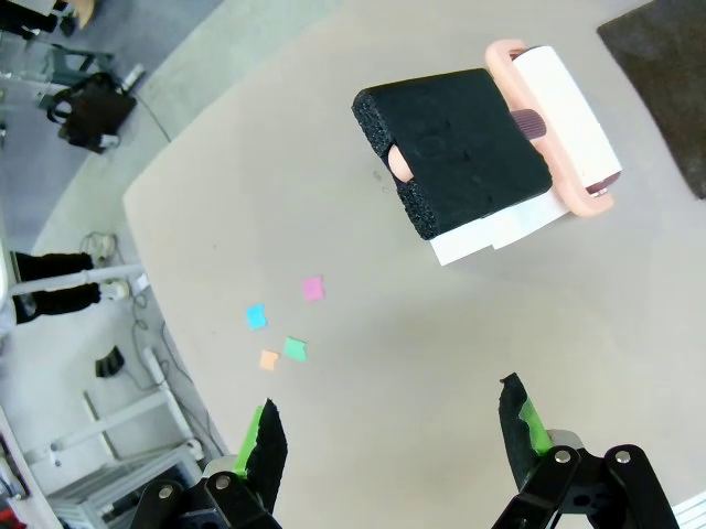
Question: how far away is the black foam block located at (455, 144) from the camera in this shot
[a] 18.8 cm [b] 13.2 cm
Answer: [a]

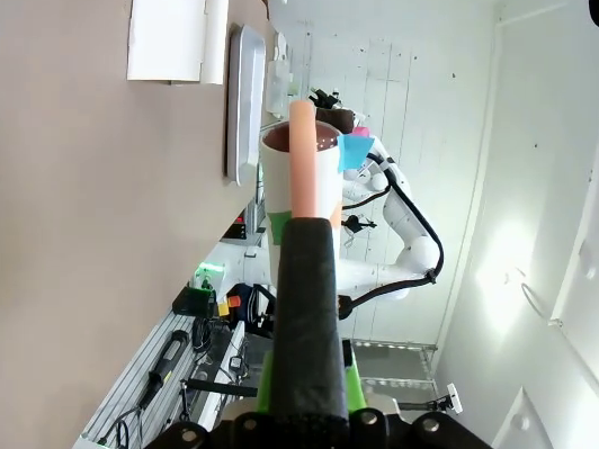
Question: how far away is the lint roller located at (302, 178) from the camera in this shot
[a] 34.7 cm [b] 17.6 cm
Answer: [b]

